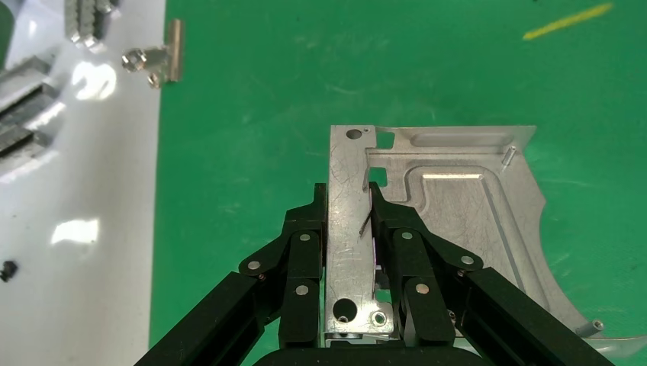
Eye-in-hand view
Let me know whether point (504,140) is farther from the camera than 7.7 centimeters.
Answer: Yes.
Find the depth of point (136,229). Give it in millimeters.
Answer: I'd estimate 422 millimeters.
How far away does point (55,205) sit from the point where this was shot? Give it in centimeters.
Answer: Maybe 48.4 centimeters.
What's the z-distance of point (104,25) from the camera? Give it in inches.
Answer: I'd estimate 23.0 inches.
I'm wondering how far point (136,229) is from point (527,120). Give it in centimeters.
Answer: It comes to 43.7 centimeters.
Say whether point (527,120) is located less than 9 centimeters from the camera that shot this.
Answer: No.
